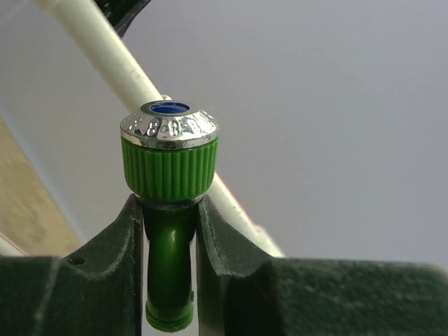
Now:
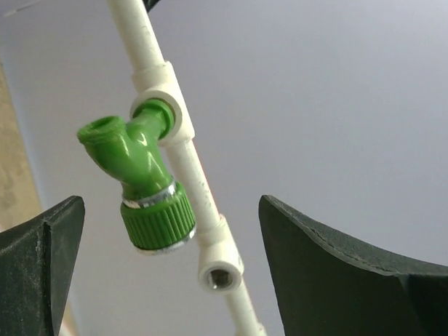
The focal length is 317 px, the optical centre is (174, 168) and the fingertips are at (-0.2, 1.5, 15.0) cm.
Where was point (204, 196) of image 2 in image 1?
[238, 218]
